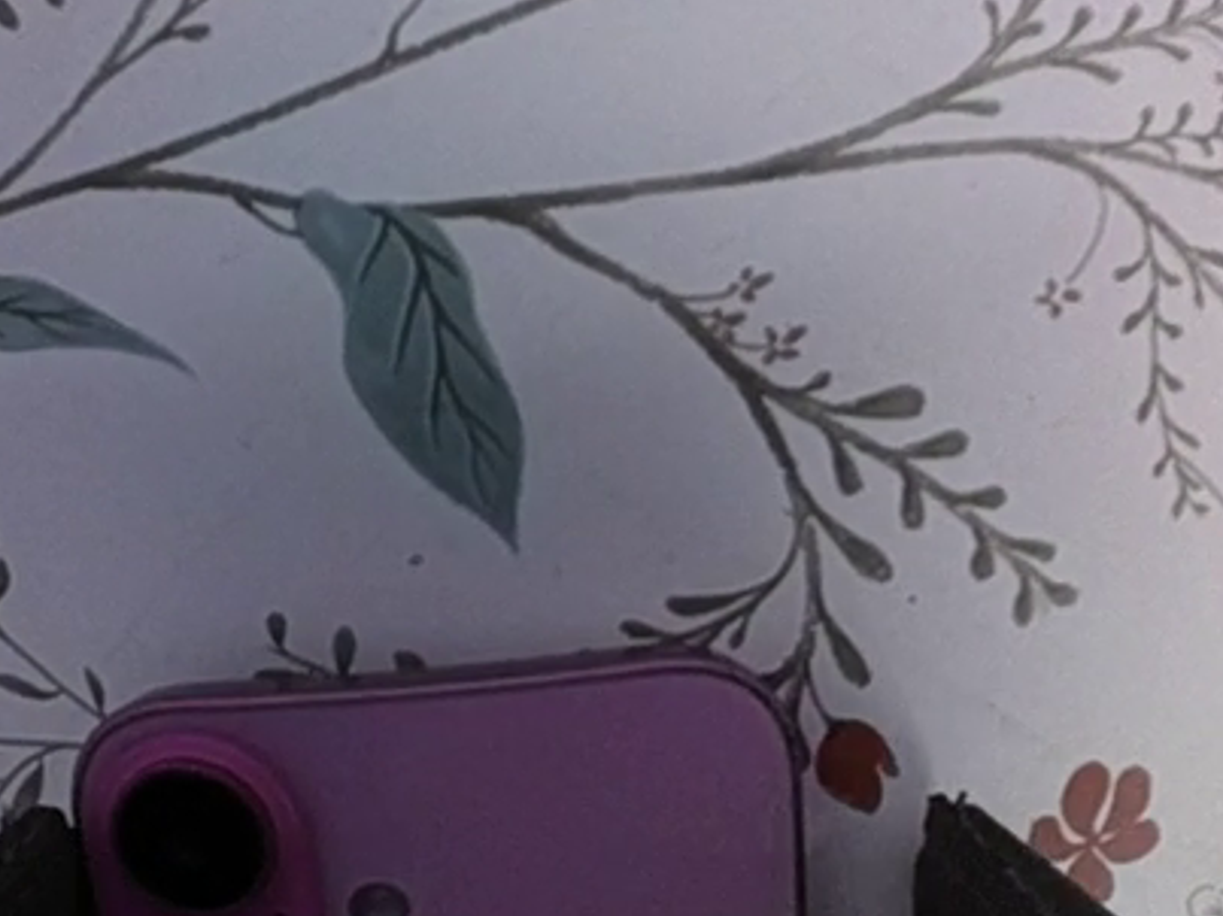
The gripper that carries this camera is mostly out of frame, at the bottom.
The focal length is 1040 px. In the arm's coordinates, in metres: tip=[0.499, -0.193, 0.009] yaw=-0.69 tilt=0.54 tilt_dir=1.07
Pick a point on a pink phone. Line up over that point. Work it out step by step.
Pink phone: pixel (496, 881)
Going straight down, the gripper lands at: (500, 874)
Offset right in the image ~ -0.001 m
Offset up in the image ~ 0.001 m
Image right, in the arm's axes = (cos(yaw), sin(yaw)) = (cos(-0.69), sin(-0.69)) = (0.771, -0.637)
Image up, in the arm's axes = (-sin(yaw), cos(yaw)) = (0.637, 0.771)
Move = offset right * image right + offset up * image up = -0.001 * (0.771, -0.637) + 0.001 * (0.637, 0.771) = (0.000, 0.001) m
Target = tip + move = (0.499, -0.193) + (0.000, 0.001) = (0.499, -0.192) m
Distance to move = sqrt(0.000**2 + 0.001**2) = 0.001 m
Lined up to begin with (within 0.02 m)? 0.001 < 0.02, so yes
